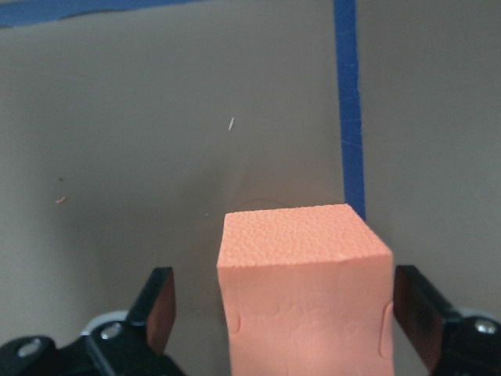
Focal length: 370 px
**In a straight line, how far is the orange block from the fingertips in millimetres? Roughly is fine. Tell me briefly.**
My estimate: 41 millimeters.

